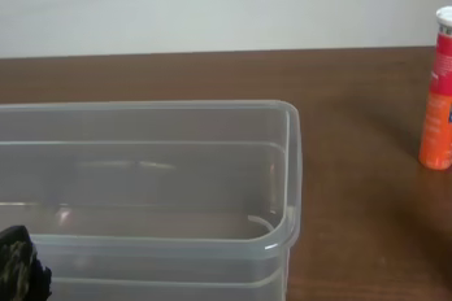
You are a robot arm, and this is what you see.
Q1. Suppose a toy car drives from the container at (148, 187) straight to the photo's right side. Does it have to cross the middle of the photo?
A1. yes

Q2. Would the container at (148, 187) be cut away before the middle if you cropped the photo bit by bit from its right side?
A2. no

